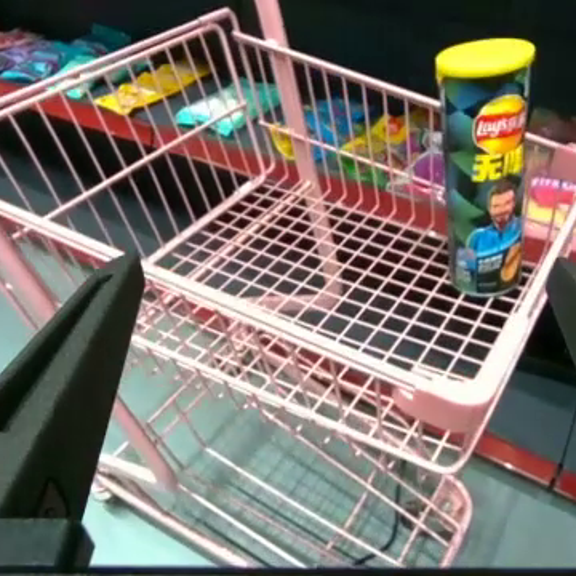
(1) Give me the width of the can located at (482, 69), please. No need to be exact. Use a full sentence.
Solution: The estimated width of the can located at (482, 69) is 2 in.
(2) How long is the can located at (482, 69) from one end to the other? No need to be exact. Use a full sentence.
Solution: The estimated length of the can located at (482, 69) is 8 in.
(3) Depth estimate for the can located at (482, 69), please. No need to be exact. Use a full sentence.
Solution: The can located at (482, 69) sits 14 in from the camera.
